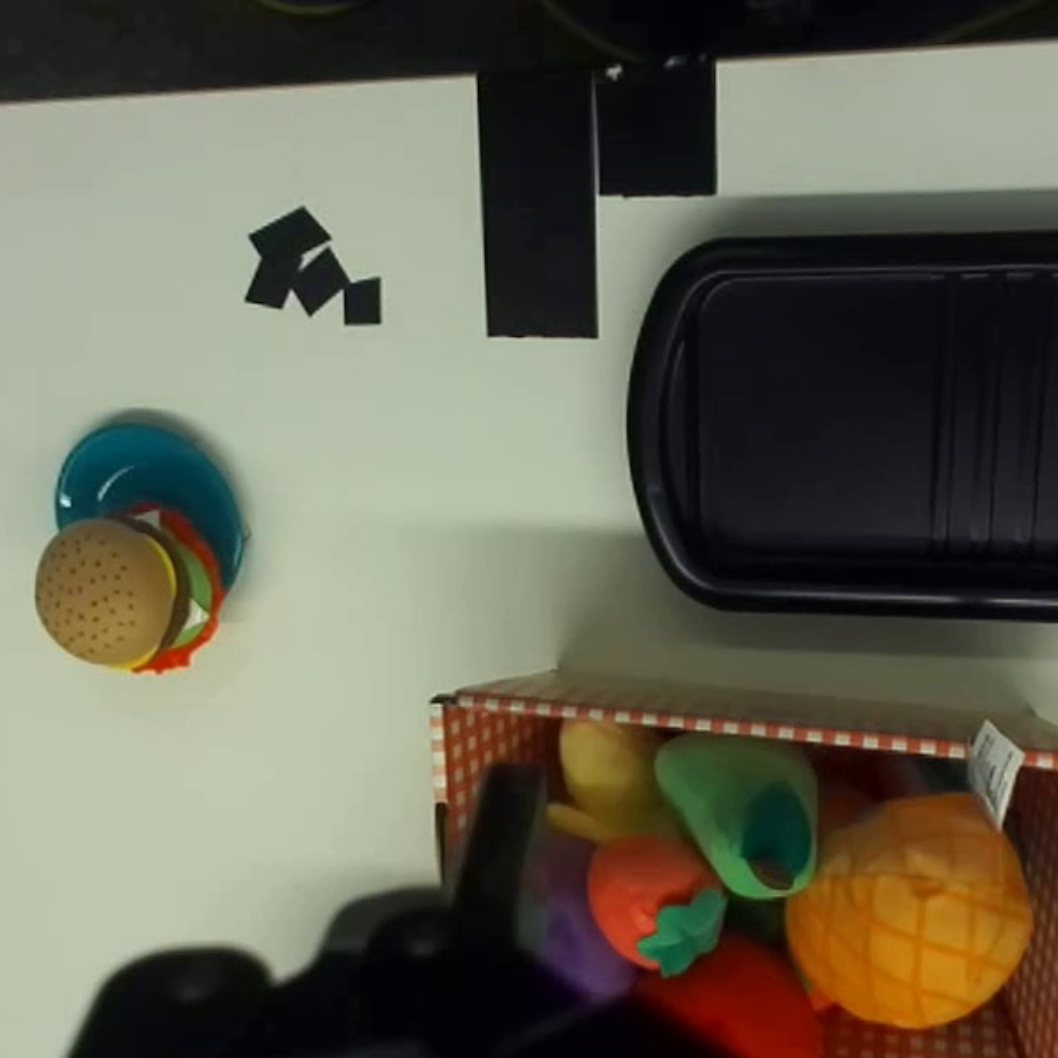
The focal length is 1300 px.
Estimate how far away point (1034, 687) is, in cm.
57.6
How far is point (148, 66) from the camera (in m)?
1.345
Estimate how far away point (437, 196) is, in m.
0.562
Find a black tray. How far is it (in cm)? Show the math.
Position in the image: (964, 423)
Edges: (963, 233), (963, 618)
Size in pixels = 618 - 233 = 385 px
Actual size: about 15.5 cm
Distance = focal length * actual size / size in pixels = 1300 * 15.5 / 385 = 52.3 cm
